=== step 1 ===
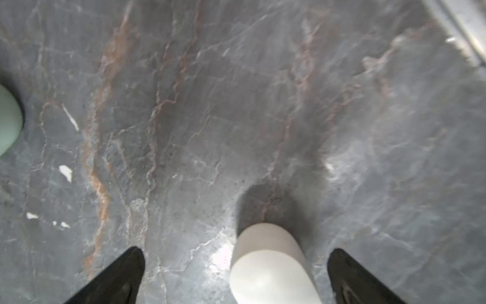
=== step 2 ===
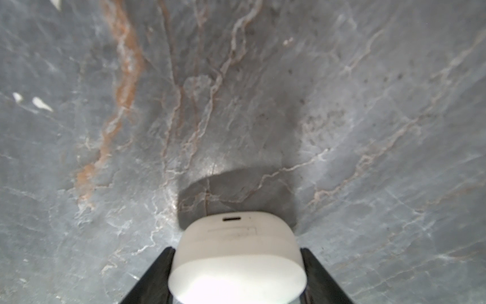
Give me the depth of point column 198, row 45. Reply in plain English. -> Measured from the camera, point column 198, row 45 is 6.0 cm away.
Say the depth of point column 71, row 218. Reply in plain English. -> The image puts point column 71, row 218 at a depth of 9.6 cm.
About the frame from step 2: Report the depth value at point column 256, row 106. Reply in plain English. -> The depth of point column 256, row 106 is 7.0 cm.
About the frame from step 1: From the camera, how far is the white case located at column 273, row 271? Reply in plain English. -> The camera sees the white case located at column 273, row 271 at a depth of 9.5 cm.
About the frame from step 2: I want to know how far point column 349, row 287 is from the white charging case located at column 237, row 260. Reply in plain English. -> A string stretched from point column 349, row 287 to the white charging case located at column 237, row 260 would measure 10.7 cm.
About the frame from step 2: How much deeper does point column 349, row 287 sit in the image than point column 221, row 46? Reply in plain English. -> The distance from the camera to point column 349, row 287 minus the distance to point column 221, row 46 comes out to 7.3 cm.
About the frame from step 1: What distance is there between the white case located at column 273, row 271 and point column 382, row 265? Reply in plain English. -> As the crow flies, the white case located at column 273, row 271 to point column 382, row 265 is 7.3 cm.
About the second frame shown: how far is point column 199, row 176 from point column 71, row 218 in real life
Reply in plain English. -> The distance from point column 71, row 218 to point column 199, row 176 is 7.3 cm.
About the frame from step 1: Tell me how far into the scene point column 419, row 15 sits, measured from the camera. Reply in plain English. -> By my estimate, point column 419, row 15 is 8.2 cm from the camera.
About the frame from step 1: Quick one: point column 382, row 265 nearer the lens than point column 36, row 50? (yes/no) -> no
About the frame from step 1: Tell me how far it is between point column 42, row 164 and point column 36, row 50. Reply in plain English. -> A string stretched from point column 42, row 164 to point column 36, row 50 would measure 6.4 cm.
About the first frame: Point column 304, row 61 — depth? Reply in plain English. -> Seen from the camera, point column 304, row 61 lies at a depth of 9.0 cm.
